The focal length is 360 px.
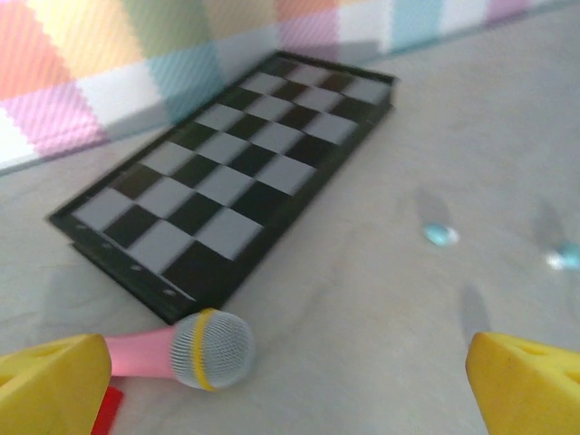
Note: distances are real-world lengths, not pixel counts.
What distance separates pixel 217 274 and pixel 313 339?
0.087 metres

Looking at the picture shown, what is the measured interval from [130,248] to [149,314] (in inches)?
2.24

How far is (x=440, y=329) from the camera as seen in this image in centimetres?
26.0

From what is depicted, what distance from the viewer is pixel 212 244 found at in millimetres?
284

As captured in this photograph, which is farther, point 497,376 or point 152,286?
point 152,286

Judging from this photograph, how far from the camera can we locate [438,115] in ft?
1.398

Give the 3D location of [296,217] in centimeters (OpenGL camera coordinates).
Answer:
(1.1, 0.2, -33.3)

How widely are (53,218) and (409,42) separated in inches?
21.44

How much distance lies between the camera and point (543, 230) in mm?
305

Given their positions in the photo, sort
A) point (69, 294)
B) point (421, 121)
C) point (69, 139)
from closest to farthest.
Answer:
point (69, 294) < point (421, 121) < point (69, 139)

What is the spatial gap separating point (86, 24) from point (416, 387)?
1.568 feet

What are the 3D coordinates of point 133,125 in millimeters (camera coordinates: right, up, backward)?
(-207, 128, -486)

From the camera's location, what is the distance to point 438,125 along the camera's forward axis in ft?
1.356

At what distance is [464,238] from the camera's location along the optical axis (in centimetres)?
30.9

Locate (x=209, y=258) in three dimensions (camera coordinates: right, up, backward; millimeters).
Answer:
(-58, -31, -275)

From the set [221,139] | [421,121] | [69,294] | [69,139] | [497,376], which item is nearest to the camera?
[497,376]

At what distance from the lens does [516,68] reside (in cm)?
47.5

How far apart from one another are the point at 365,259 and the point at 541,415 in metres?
0.242

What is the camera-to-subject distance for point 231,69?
484 millimetres

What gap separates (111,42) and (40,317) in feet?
1.020

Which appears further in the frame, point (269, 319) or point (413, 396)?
point (269, 319)

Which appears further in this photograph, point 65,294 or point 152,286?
point 65,294

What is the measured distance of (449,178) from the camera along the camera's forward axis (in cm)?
35.7
